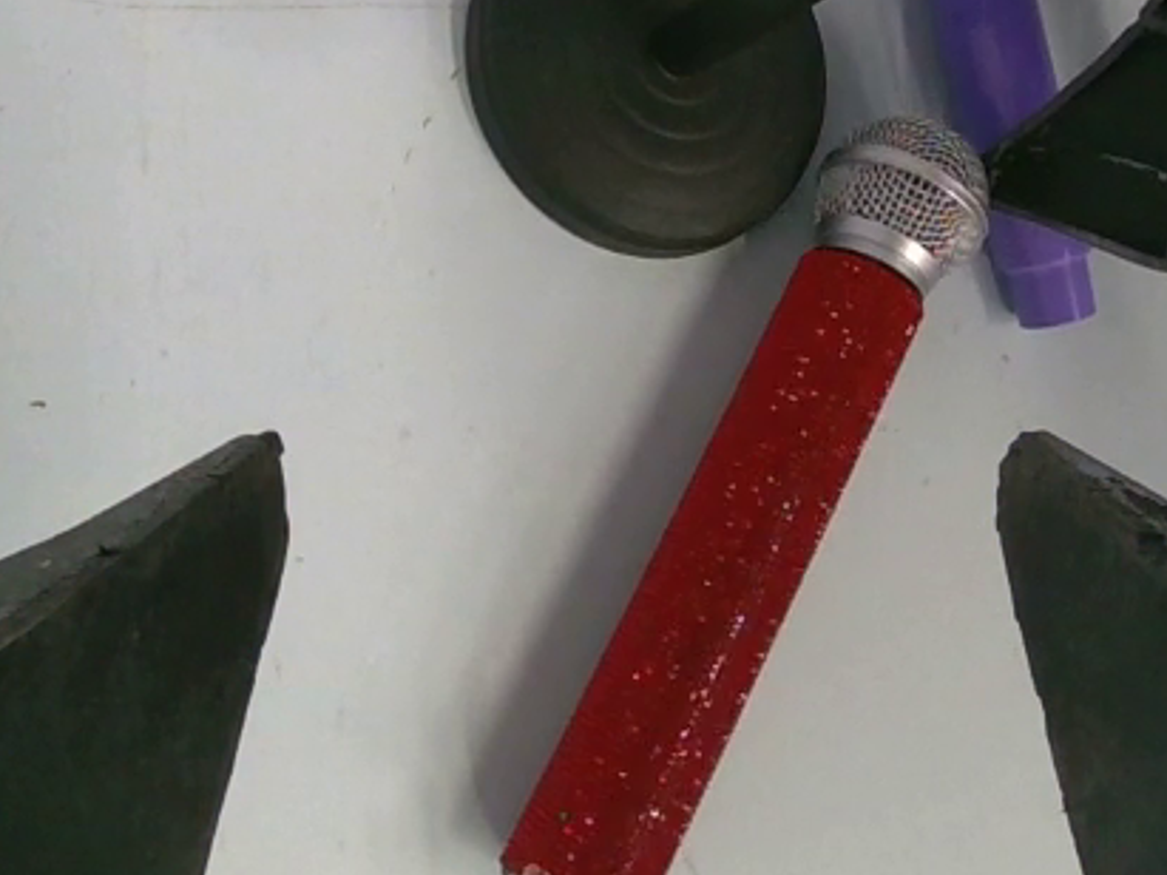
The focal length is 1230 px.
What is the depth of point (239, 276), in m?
0.301
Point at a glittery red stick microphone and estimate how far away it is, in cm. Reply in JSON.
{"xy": [589, 856], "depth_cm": 29.2}
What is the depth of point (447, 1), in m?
0.332
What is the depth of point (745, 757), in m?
0.347
